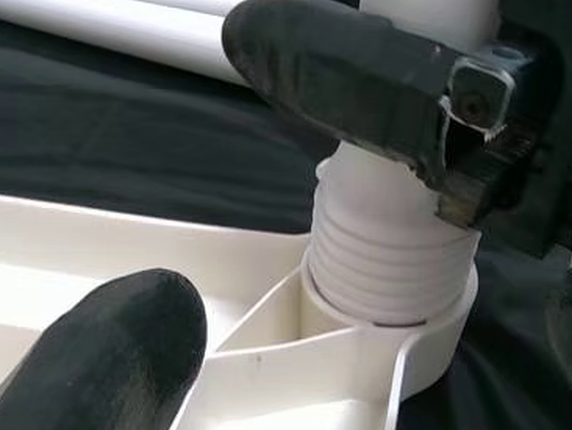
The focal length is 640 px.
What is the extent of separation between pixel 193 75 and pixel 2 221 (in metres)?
0.142

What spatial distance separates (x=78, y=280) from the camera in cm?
22.5

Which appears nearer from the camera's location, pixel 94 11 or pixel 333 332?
pixel 333 332

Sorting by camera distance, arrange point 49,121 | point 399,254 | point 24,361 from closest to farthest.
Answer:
point 24,361 → point 399,254 → point 49,121

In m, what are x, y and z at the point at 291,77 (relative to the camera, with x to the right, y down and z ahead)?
(0.001, -0.027, 0.127)

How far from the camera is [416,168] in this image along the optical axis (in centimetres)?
12.0

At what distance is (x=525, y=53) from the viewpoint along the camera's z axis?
0.105 meters

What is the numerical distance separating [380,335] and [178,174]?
0.451 ft

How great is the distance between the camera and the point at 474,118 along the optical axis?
0.106 metres

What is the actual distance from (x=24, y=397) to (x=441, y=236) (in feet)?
0.359

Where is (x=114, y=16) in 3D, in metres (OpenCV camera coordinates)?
(-0.089, -0.103, 0.345)

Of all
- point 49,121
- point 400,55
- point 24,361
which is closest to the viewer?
point 24,361

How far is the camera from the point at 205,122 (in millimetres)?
303

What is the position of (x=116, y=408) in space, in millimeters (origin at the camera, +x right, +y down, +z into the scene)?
(-18, 20, 66)

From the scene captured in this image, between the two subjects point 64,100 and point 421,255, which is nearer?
point 421,255

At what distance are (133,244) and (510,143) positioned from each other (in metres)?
0.142

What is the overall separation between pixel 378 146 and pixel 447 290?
61 mm

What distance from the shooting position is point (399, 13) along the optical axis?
12.2cm

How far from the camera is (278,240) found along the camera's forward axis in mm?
202

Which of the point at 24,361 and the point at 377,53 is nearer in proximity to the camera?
the point at 24,361

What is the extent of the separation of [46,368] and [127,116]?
257mm

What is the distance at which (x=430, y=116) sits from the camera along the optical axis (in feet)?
0.360

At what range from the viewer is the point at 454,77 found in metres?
0.105
